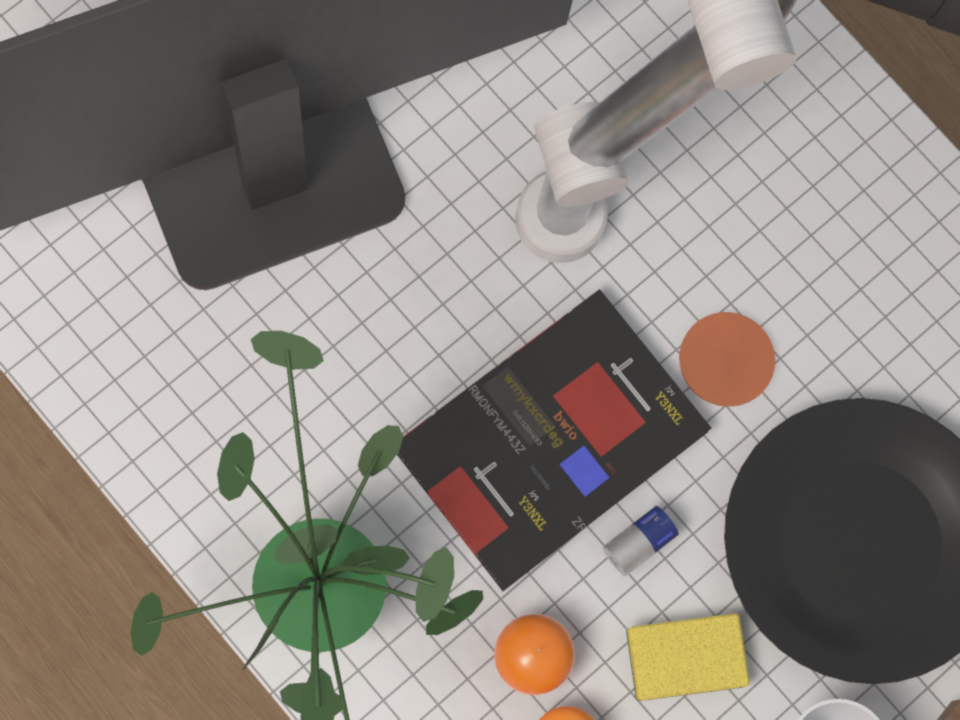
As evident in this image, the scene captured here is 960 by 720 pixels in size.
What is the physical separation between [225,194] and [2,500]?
873 millimetres

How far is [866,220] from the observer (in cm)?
187.2

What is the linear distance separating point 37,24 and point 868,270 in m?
0.81

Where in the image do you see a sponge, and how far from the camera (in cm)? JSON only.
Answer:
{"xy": [687, 657], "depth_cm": 174.9}

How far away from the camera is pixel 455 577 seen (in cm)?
177.8

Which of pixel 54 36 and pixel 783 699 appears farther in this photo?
pixel 783 699

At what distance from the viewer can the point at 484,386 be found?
1797 millimetres

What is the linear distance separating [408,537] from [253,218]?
32.4 centimetres

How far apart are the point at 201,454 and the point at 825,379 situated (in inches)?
22.46

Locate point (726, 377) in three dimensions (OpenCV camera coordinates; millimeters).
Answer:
(225, 16, 1827)

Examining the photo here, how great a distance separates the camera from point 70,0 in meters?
1.88

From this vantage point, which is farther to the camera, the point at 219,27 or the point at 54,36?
the point at 219,27

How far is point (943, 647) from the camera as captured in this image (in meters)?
1.77

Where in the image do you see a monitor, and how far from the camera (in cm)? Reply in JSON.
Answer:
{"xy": [241, 92], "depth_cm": 157.2}

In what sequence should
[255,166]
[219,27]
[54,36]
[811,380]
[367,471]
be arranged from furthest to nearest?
[811,380] → [255,166] → [367,471] → [219,27] → [54,36]

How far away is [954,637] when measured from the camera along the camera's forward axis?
177.1cm

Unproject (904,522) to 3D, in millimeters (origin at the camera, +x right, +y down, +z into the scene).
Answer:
(382, 146, 1807)

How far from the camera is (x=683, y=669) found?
1.75m

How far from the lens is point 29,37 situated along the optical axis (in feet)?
4.50
